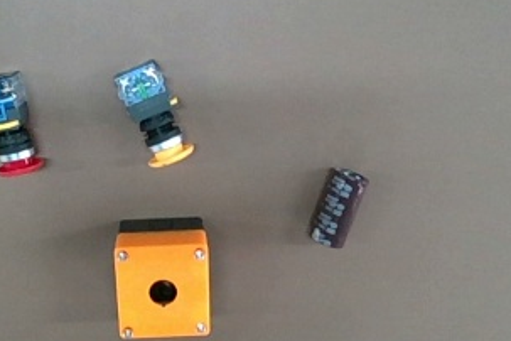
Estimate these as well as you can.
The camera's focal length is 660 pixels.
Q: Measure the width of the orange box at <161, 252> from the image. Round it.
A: 7 centimetres
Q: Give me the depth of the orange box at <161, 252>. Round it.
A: 50 centimetres
